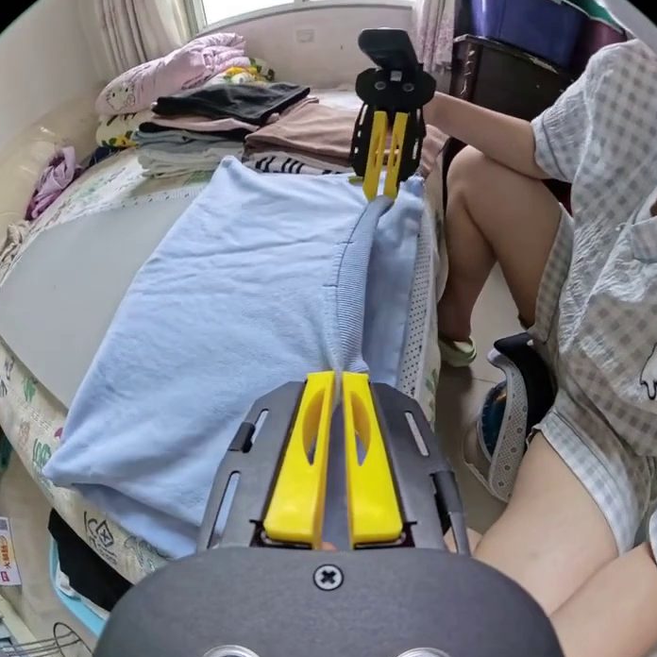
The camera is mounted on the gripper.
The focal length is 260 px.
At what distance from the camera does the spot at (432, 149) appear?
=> 0.562 metres or so.
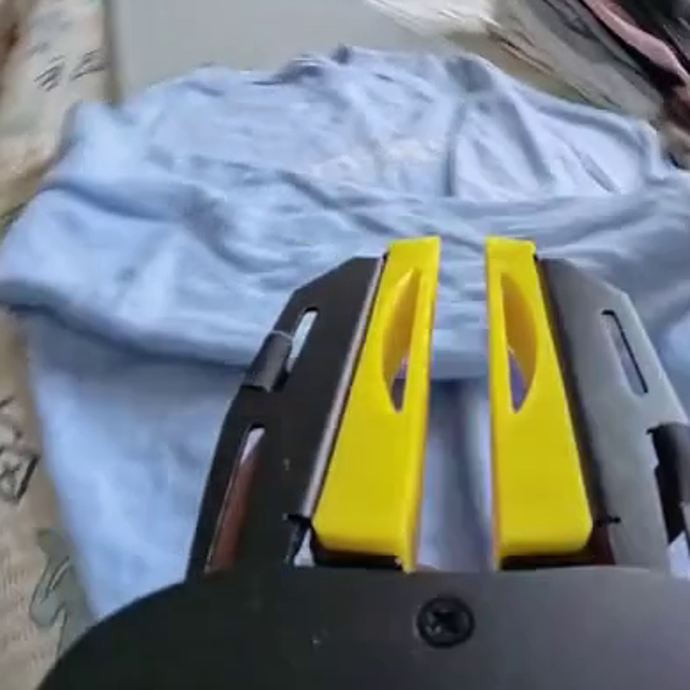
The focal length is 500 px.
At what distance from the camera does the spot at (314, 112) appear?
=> 0.515 metres or so.
